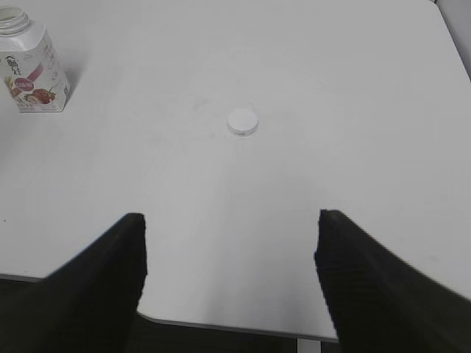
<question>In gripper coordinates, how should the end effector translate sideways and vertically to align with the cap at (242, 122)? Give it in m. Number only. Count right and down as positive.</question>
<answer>0.02, 0.07</answer>
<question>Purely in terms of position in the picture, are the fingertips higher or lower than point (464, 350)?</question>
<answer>higher</answer>
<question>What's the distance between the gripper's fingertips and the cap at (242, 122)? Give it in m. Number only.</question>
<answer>0.34</answer>
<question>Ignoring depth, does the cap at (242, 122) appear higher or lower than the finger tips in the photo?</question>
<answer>higher</answer>
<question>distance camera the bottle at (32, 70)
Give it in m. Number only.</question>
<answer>0.40</answer>
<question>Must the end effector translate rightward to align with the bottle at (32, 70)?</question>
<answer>no</answer>
